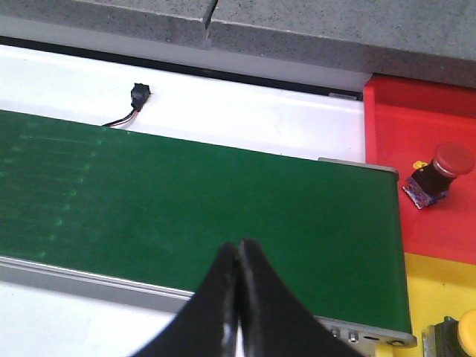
Operator: If you had to move the red button @ <455, 159> by hand to line it up with the gripper, which sideways direction in the image would you move it?
Robot: left
Operator: Toward the red button @ <455, 159>, does the yellow button @ <466, 326> need to move up or down in the image?
Robot: up
Operator: Would the fingertips overshoot the level of the red button @ <455, 159> were the gripper moved 60 centimetres forward along its axis? Write 1 for yes and 0 for no.
Robot: 1
